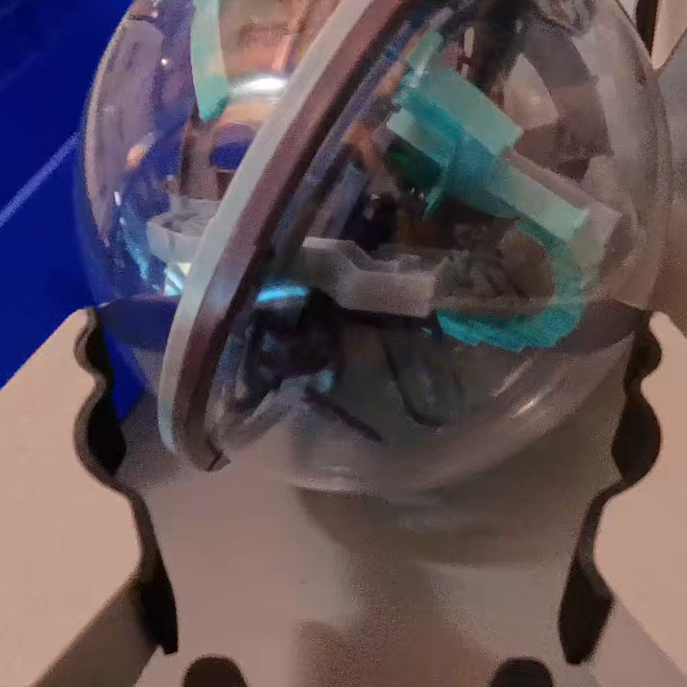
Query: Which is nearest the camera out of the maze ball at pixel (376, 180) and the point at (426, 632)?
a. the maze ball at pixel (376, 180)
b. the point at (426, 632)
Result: a
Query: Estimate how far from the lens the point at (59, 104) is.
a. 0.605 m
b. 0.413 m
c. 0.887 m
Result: b
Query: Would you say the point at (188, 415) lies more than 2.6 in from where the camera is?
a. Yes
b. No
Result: a
